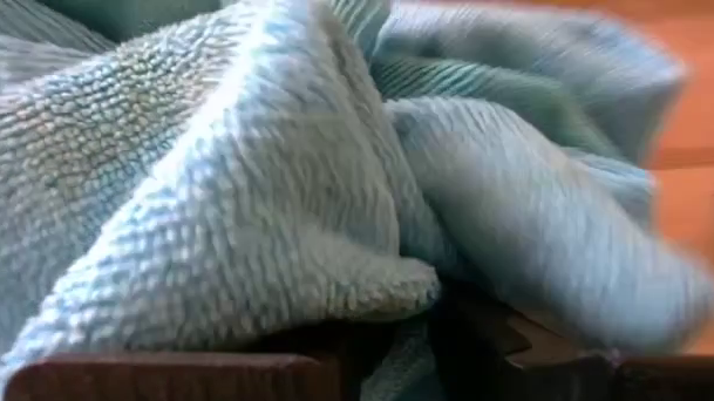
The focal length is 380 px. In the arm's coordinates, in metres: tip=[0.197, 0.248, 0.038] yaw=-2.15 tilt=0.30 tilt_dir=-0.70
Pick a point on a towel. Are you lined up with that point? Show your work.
Towel: at (286, 157)
Going straight down, the gripper lands at: (401, 280)
Gap right in the image ≈ -0.025 m
Gap up in the image ≈ 0.030 m
Image right, in the arm's axes = (cos(yaw), sin(yaw)) = (cos(-2.15), sin(-2.15)) = (-0.547, -0.837)
Image up, in the arm's axes = (-sin(yaw), cos(yaw)) = (0.837, -0.547)
Move = gap right × image right + gap up × image up = -0.025 × (-0.547, -0.837) + 0.030 × (0.837, -0.547) = (0.039, 0.005) m
Target = tip + move = (0.197, 0.248) + (0.039, 0.005) = (0.236, 0.253) m
Length of the move = √(0.039² + 0.005²) = 0.039 m
Lined up (within 0.02 m)? 0.039 ≥ 0.02, so no
